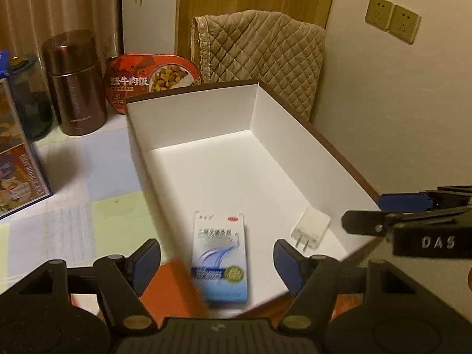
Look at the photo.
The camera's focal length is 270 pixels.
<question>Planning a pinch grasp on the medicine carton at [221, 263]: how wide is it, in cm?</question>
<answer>6.5 centimeters</answer>
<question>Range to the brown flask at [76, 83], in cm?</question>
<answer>42.7 centimeters</answer>
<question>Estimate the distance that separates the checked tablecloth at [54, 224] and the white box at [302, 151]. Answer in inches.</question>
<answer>15.7 inches</answer>
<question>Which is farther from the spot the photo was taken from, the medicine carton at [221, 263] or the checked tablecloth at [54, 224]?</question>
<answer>The checked tablecloth</answer>
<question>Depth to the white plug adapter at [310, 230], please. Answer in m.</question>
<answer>0.362 meters</answer>
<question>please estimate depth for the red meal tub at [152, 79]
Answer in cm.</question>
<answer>51.1 centimeters</answer>
